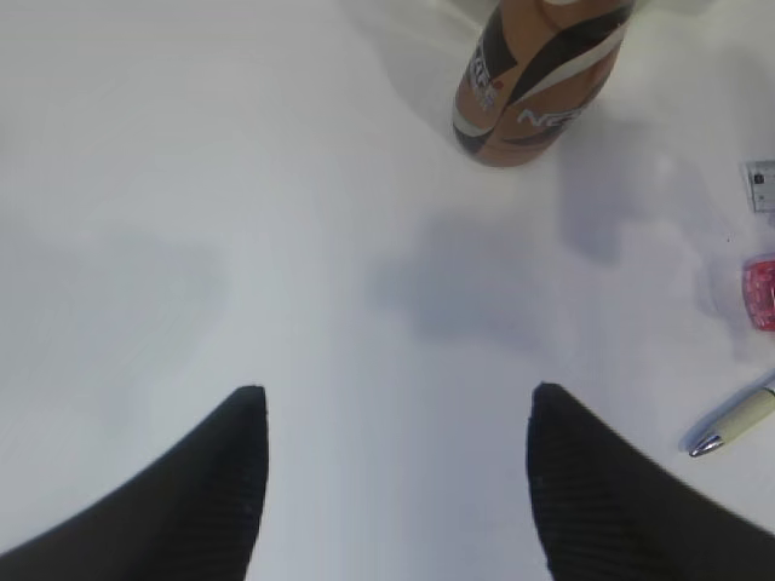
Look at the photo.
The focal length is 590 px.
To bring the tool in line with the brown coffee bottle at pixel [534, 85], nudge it right.
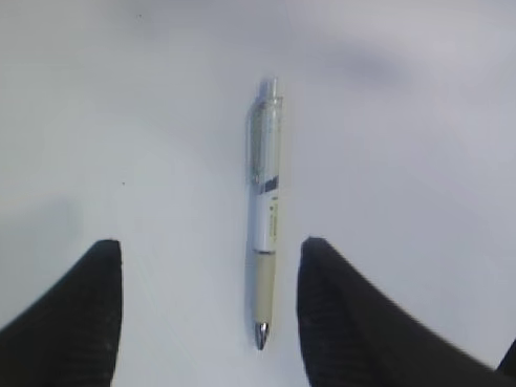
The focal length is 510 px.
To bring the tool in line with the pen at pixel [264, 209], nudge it right.
